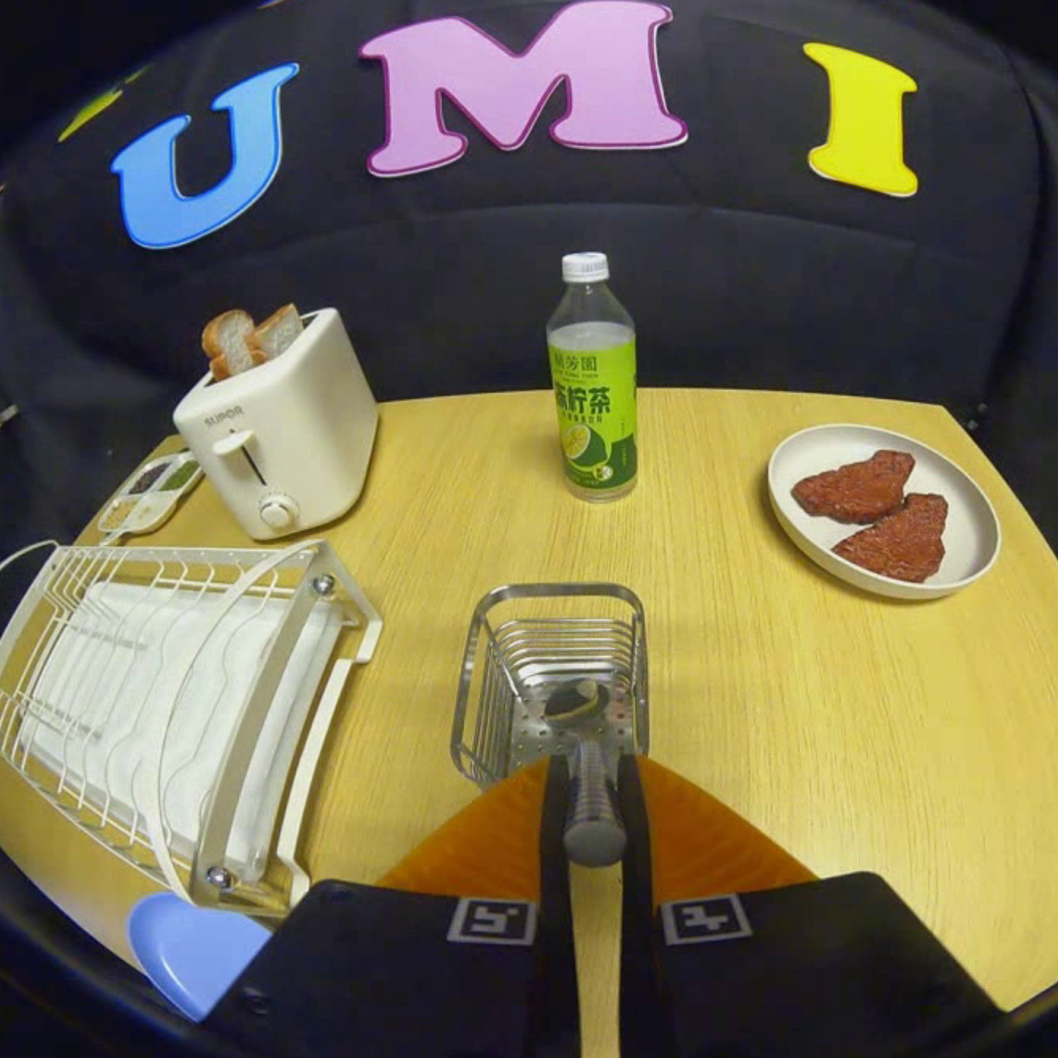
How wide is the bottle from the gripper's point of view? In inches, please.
The real-world width of the bottle is close to 2.2 inches.

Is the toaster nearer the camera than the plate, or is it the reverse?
When the toaster and the plate are compared by distance to the camera, the closer is the toaster.

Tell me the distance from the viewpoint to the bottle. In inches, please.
The z-distance from the camera to the bottle is 12.1 inches.

